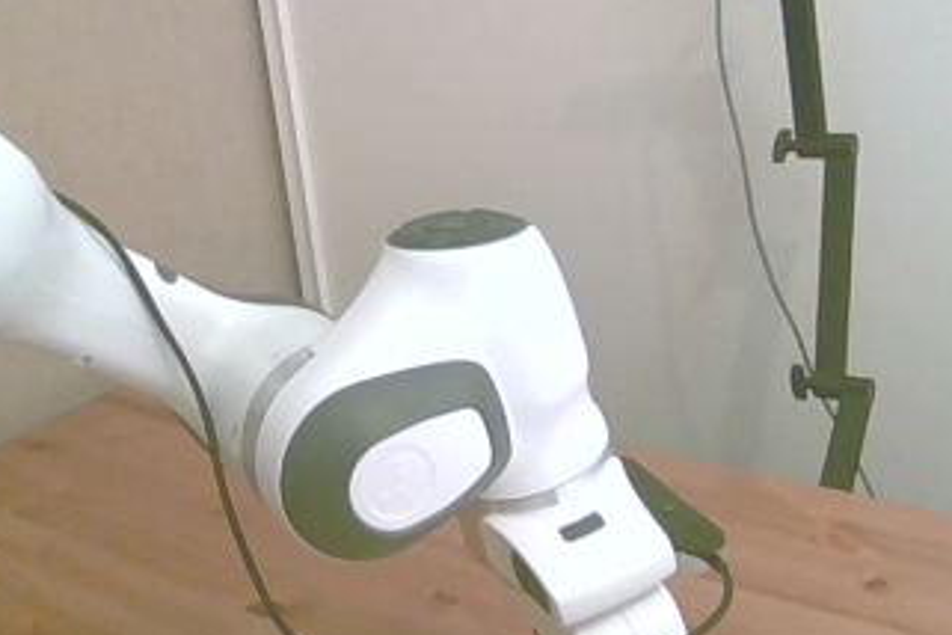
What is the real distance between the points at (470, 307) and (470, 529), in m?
0.131
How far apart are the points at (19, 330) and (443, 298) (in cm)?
19.1
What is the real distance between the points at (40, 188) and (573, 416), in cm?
26.9
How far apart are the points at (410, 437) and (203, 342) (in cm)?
14.0
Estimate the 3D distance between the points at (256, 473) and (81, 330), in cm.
10.9
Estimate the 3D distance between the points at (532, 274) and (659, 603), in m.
0.161
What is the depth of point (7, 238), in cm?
43.4
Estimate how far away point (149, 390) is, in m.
0.589
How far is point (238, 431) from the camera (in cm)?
55.0
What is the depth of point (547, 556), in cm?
54.0
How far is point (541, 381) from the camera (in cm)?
54.0
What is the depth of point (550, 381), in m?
0.542
